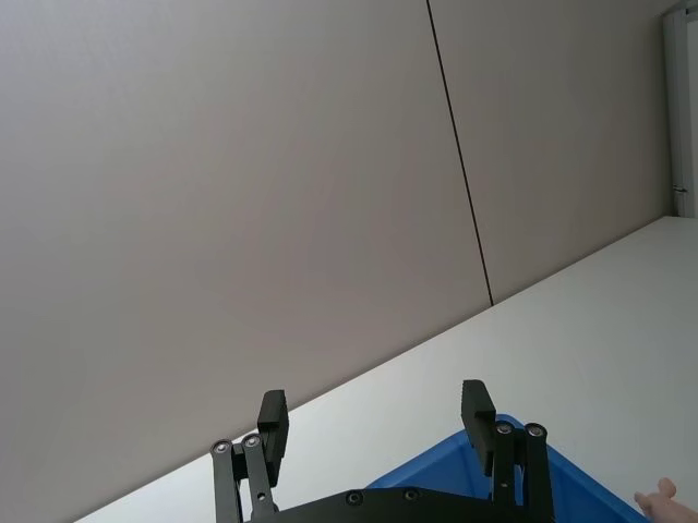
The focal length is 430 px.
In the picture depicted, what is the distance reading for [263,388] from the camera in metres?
0.56

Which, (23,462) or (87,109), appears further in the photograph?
(23,462)

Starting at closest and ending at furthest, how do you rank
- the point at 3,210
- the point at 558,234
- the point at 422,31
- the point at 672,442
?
the point at 672,442 < the point at 3,210 < the point at 422,31 < the point at 558,234

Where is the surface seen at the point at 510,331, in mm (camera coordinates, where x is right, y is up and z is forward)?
(227, -109, 609)

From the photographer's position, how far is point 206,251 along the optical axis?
50.6 centimetres

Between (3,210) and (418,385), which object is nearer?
(3,210)

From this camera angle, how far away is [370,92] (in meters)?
0.55

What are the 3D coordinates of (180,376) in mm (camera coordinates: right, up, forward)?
(-206, -147, 518)

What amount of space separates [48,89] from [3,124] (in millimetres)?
53

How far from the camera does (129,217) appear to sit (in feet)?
1.53

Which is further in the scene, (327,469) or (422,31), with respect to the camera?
(422,31)

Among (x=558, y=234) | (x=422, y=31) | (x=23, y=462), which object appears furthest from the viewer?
(x=558, y=234)

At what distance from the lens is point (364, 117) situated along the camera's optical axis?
55.6cm

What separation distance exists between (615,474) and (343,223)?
0.39m

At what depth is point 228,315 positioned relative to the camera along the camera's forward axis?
1.737 feet

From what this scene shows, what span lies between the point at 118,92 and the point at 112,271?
0.19 metres

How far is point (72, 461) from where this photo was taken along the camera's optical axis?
0.48 metres

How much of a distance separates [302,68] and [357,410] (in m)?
0.43

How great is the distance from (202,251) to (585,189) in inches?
24.57

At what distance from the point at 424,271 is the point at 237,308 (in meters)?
0.27

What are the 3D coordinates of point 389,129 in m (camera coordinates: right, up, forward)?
(0.052, 0.168, 0.573)

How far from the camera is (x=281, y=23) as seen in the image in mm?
498

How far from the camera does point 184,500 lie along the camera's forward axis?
47.3cm
